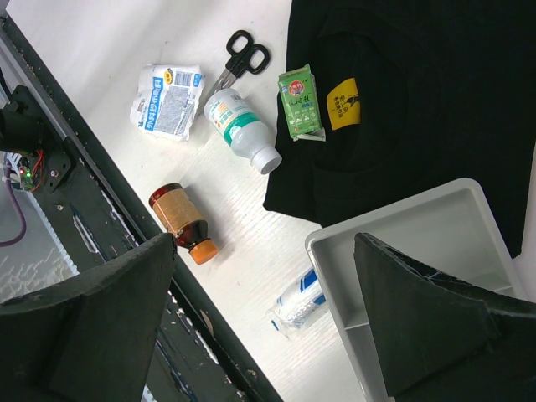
Q1. For alignment with the white packet seen at 166,102, would you move the gripper left or right? Reply in plain English.
A1. The white packet seen at 166,102 lies to the gripper's left.

Q2. Looking at the gripper, is the black cloth seen at 444,71 off to its left or its right? Reply in plain English.
A2. For alignment with the black cloth seen at 444,71, the direction of travel is right.

Q3. Operator question: is the grey divided tray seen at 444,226 on the right of the gripper?
A3. Yes

